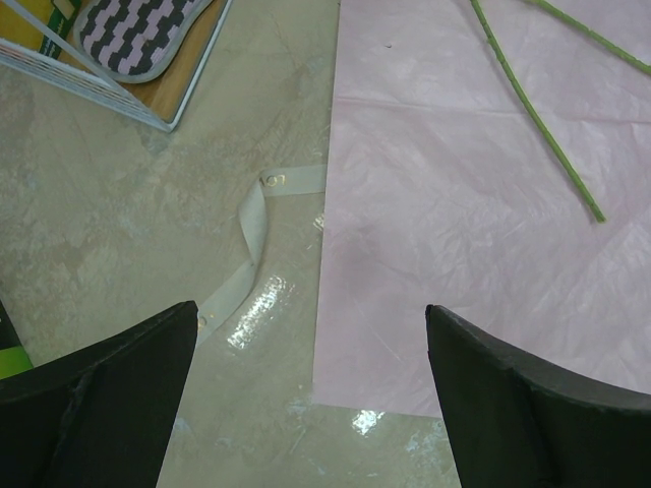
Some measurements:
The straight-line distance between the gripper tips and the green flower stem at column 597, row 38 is 37.4 cm.
